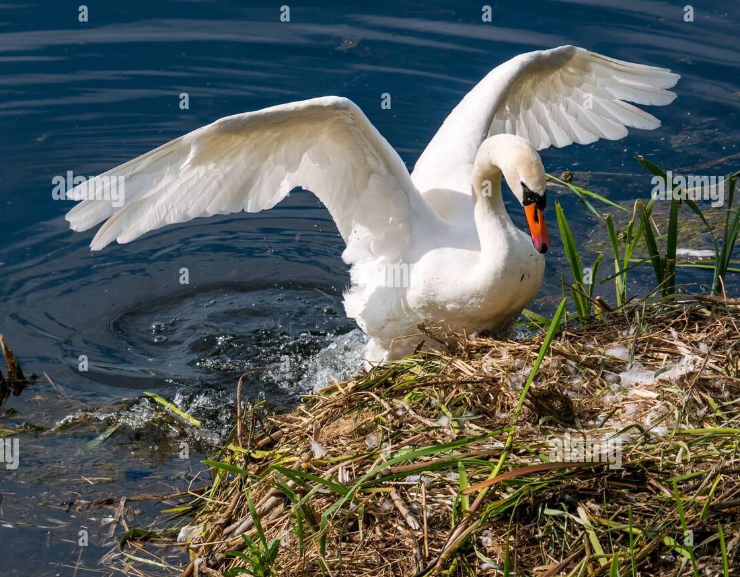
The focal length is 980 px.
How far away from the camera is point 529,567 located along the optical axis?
3.98m

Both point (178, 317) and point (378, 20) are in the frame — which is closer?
point (178, 317)

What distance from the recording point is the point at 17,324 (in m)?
7.77

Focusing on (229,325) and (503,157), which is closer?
(503,157)

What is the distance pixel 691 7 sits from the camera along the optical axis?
1213 centimetres

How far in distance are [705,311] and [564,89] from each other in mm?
2935

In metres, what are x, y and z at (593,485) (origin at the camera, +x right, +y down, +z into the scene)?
(0.95, 0.83, 4.14)

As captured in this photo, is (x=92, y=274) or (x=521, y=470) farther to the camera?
(x=92, y=274)

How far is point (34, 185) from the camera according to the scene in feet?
31.7

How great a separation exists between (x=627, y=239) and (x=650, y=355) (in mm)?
1450

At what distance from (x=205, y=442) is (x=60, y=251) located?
3294mm

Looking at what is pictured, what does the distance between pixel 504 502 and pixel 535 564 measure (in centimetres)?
28

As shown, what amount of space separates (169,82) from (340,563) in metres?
8.48

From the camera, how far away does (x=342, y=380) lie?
698cm

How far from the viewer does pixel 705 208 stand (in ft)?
30.1

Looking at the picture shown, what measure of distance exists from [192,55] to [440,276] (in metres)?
7.06

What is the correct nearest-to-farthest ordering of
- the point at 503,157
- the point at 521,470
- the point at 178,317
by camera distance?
the point at 521,470
the point at 503,157
the point at 178,317

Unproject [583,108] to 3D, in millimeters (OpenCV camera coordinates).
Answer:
(1698, -1430, 7826)

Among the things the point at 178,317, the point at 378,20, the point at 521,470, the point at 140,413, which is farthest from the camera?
the point at 378,20

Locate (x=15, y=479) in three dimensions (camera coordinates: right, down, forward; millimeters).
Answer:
(-2131, 1146, 5926)

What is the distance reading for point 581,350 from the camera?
5175mm

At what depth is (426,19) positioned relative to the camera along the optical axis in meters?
12.5

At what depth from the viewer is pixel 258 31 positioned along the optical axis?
12318 millimetres
